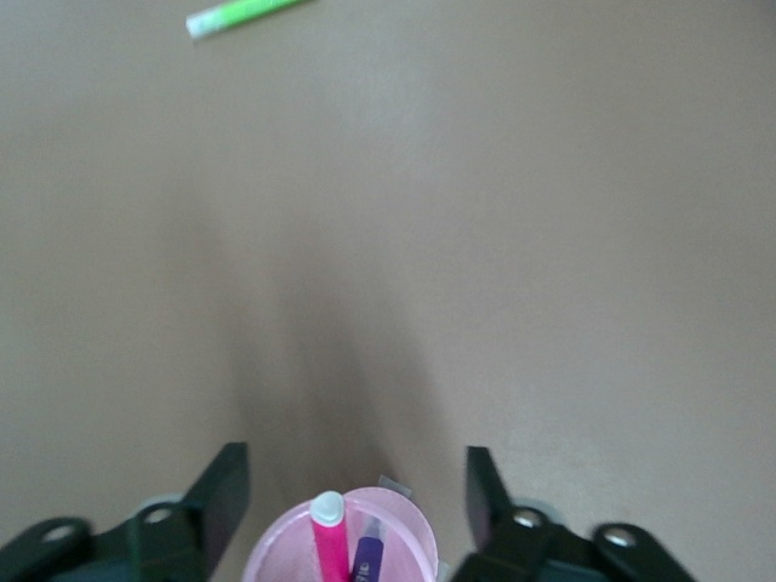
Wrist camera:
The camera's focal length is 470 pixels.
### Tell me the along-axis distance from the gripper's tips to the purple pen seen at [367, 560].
1.3 inches

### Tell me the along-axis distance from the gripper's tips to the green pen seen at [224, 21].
12.0 inches

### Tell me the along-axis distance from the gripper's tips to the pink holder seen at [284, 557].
1.6 inches

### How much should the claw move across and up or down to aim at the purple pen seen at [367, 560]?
Right: 0.0 inches, down: 2.4 inches

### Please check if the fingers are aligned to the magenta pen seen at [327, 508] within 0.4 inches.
No

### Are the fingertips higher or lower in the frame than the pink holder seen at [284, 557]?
Higher

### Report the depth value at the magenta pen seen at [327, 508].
6.6 inches

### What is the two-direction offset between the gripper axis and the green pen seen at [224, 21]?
Left: 5.5 inches, up: 11.0 inches

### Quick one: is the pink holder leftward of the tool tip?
Yes

